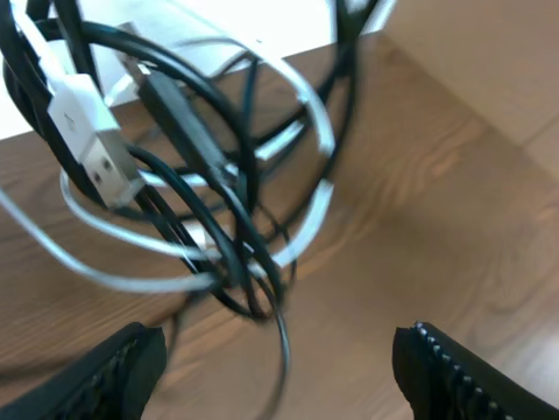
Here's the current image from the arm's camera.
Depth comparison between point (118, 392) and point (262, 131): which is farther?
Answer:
Point (262, 131).
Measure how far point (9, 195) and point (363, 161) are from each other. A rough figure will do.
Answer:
19 inches.
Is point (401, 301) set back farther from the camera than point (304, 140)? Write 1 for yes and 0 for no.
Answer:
0
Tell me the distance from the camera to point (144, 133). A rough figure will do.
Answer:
20 inches.
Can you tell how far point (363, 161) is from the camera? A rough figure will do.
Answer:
24 inches.
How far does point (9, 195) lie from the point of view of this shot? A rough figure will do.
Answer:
16 inches.
